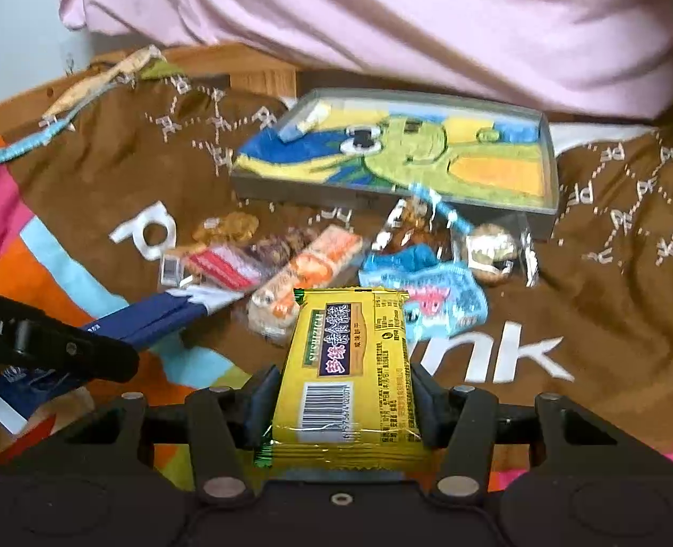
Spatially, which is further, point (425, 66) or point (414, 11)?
point (425, 66)

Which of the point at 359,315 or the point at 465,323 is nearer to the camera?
the point at 359,315

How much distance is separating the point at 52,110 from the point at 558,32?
75.0 centimetres

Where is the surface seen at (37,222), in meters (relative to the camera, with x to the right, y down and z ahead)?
(-0.272, -0.047, 0.286)

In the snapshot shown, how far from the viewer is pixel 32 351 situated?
0.09 metres

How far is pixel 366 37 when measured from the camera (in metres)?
0.50

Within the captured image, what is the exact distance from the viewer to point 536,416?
8.0 centimetres

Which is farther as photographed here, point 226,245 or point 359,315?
point 226,245

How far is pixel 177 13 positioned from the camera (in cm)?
57.4

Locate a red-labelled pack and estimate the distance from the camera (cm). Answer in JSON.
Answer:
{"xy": [226, 266], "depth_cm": 29.1}

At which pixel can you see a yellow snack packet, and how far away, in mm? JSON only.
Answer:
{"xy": [351, 362], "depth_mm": 135}

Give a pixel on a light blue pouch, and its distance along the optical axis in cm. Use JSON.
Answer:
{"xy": [437, 301], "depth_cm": 28.3}

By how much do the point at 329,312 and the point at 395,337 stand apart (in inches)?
1.22

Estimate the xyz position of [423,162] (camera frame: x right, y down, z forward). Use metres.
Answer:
(0.103, -0.133, 0.458)

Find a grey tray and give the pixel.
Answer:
[549, 207]

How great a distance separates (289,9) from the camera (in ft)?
1.64

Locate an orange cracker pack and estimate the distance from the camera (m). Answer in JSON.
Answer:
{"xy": [308, 274], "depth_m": 0.282}

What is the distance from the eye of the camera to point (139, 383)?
0.21 meters

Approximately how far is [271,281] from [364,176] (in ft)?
0.74

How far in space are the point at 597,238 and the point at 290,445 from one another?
36.3 cm

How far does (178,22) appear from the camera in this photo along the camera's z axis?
585 millimetres

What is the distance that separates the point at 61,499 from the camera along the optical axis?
1.73 inches

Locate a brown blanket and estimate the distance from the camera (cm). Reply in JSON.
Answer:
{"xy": [632, 250], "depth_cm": 30.7}
